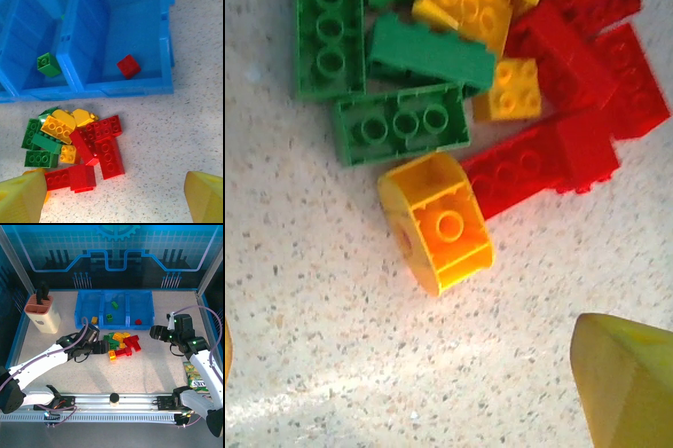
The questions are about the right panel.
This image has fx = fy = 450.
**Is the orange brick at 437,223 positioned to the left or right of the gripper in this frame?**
Right.

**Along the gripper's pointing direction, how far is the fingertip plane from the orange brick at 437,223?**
Roughly 3.9 in.

